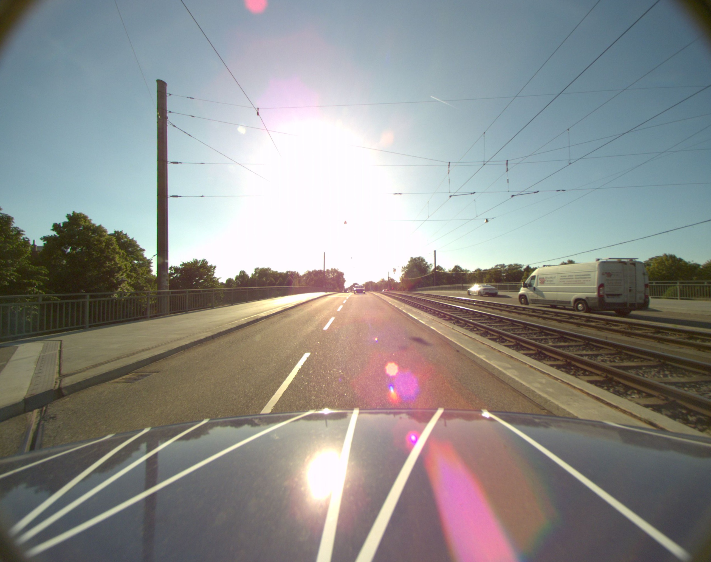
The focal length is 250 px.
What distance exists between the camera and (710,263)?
58.2 meters

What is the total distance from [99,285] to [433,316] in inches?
1542

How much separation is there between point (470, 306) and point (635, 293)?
6.53 metres

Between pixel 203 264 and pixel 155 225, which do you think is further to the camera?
pixel 203 264

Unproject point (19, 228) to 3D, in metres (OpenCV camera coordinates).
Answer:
(-30.23, -4.97, 22.38)

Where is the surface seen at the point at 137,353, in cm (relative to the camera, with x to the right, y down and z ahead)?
(-527, 166, 599)

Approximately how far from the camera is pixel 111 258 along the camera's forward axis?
30.7 m

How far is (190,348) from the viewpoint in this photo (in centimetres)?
655

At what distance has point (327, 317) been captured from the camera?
12.4m

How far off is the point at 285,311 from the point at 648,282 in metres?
16.5

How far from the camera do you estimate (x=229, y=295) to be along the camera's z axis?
17.5m

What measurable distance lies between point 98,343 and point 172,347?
92.6 inches

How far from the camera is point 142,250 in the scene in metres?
50.4

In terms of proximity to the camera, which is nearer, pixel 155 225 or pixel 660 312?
pixel 660 312

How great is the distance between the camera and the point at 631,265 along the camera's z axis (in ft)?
31.6

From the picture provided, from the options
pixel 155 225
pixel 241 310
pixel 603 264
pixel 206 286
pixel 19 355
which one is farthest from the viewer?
pixel 206 286

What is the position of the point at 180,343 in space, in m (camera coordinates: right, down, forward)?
(-4.91, 1.66, 6.97)

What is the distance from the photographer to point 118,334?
26.3 feet

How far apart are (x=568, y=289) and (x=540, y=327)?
674cm

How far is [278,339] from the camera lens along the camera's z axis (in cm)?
791

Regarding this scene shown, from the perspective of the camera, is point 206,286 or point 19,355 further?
point 206,286

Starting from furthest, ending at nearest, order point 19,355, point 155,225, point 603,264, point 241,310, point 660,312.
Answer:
point 241,310
point 155,225
point 603,264
point 660,312
point 19,355

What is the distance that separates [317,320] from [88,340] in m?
7.55
